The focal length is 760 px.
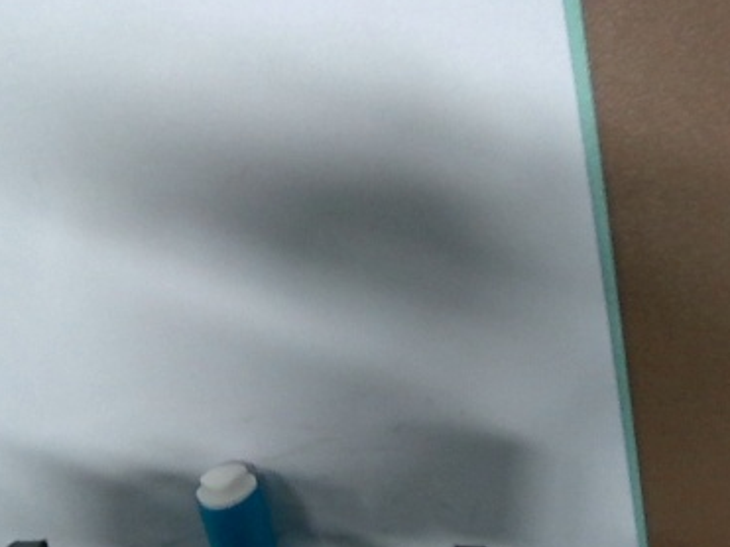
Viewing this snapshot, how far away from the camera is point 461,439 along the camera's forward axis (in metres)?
0.188

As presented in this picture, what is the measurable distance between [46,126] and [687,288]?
0.155 meters

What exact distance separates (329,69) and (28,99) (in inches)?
2.81

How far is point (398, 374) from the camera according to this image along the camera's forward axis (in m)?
0.185

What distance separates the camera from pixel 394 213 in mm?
178

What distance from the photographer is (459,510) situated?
0.192 metres

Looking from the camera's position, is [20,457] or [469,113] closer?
[469,113]

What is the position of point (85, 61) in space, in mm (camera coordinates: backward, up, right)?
(-173, 49, -65)

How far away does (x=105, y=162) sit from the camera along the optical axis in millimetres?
177

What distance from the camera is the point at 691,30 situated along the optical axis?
6.67 inches

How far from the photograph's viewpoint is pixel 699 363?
0.605 ft

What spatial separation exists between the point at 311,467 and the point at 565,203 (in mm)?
89

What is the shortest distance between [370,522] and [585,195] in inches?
3.78

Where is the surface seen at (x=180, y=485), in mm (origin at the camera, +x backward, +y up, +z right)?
(-194, -55, -48)

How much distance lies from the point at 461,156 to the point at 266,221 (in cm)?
4.7

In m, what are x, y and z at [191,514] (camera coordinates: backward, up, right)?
(-0.195, -0.063, -0.046)

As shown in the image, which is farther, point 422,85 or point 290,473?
point 290,473

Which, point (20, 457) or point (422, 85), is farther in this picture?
point (20, 457)

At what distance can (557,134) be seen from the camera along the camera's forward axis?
0.173 meters

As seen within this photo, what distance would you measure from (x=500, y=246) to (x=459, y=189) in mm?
16

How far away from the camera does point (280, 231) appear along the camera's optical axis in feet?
0.588
